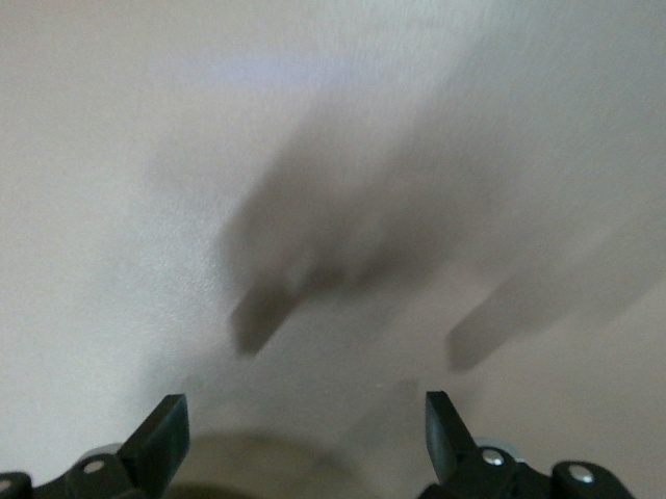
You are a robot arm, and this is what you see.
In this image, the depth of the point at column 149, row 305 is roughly 16.8 centimetres.
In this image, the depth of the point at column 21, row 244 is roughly 16.3 centimetres.
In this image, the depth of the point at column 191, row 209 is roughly 15.0 centimetres.
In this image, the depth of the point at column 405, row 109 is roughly 13.0 centimetres.
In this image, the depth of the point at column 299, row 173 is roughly 14.1 centimetres.
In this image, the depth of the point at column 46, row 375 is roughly 18.8 centimetres.
